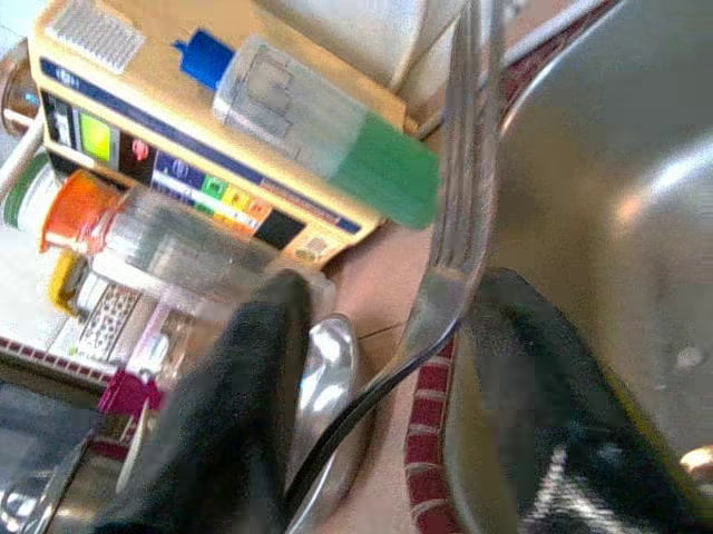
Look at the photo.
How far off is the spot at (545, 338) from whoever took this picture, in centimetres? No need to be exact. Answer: Around 7 cm.
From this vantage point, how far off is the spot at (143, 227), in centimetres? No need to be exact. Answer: About 39 cm from the camera.
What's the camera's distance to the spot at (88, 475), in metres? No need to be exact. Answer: It's 0.61 m away.
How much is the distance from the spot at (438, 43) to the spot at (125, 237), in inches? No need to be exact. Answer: They're about 13 in apart.
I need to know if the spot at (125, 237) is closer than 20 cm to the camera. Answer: nope
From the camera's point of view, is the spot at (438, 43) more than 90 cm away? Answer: nope
